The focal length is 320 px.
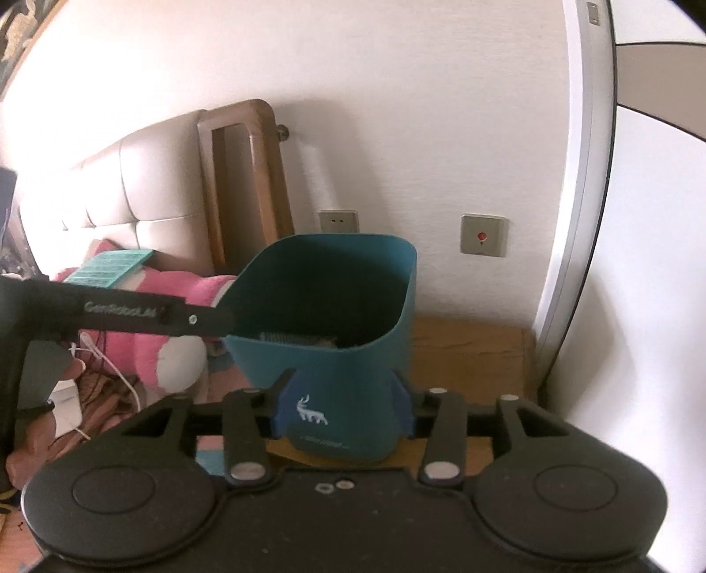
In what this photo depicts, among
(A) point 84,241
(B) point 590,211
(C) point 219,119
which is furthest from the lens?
(A) point 84,241

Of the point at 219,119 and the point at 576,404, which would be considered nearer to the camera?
the point at 576,404

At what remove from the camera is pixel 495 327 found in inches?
24.94

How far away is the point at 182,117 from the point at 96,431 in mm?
604

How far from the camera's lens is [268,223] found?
569 mm

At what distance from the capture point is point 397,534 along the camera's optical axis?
0.132ft

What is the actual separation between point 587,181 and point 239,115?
0.597m

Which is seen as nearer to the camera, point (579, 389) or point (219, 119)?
point (579, 389)

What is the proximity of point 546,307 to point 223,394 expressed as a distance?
2.164 ft

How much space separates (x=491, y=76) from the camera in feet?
1.256

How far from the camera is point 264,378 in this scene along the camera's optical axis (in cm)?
33.8

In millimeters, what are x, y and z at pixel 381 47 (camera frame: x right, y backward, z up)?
(60, -409, 431)

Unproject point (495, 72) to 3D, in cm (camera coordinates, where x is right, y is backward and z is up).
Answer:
(24.3, -37.6, 37.4)

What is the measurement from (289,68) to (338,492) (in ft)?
2.095

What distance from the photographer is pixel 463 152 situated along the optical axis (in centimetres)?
48.2

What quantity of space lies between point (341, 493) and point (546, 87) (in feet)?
1.947

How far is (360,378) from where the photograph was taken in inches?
11.86

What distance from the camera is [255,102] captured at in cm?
46.2

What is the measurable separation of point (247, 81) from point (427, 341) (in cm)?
64.3

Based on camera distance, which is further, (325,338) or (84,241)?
(84,241)

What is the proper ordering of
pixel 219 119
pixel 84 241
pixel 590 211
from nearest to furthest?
pixel 590 211
pixel 219 119
pixel 84 241

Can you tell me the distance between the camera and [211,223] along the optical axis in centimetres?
61.9

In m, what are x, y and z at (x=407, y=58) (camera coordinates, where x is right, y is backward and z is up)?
(0.101, -0.409, 0.406)
